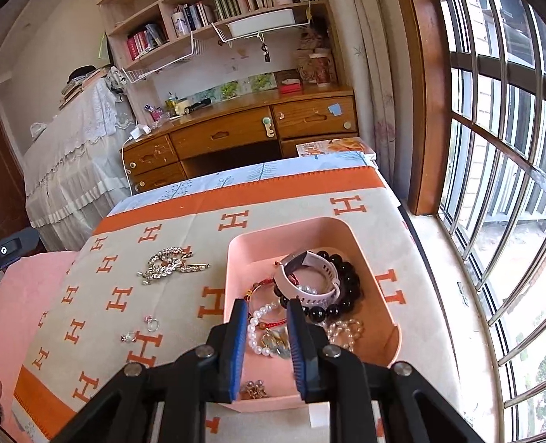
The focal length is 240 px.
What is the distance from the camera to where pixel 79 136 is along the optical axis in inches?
40.82

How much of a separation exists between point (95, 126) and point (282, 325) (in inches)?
58.64

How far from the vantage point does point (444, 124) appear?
556 mm

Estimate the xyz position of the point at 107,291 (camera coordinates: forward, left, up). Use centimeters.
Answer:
(30.5, 27.1, -10.8)

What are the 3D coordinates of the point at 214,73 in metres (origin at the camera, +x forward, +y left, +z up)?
(1.259, 0.356, 0.949)

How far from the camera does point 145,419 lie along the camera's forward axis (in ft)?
0.14

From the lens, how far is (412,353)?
0.509ft

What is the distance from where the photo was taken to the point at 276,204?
376mm

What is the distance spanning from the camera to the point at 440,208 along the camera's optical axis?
28.96 inches

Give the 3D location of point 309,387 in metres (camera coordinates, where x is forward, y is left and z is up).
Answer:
(0.064, -0.013, -0.054)

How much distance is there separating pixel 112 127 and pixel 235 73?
81.2cm

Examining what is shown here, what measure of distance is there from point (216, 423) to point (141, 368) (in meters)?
0.15

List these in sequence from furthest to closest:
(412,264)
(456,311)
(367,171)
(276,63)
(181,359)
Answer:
(276,63) → (456,311) → (367,171) → (412,264) → (181,359)

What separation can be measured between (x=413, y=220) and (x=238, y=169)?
2.162 ft

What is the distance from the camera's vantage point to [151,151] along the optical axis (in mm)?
1053

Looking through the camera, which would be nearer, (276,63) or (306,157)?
(306,157)

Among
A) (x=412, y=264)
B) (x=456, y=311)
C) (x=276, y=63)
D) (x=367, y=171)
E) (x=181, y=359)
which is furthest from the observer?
(x=276, y=63)

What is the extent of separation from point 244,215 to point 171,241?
129 mm

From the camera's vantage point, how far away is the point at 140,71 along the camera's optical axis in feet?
3.57

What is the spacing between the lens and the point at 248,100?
101.7 cm

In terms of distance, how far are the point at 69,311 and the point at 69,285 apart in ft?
0.27

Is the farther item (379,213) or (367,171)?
(367,171)

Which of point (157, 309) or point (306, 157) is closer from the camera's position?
point (157, 309)
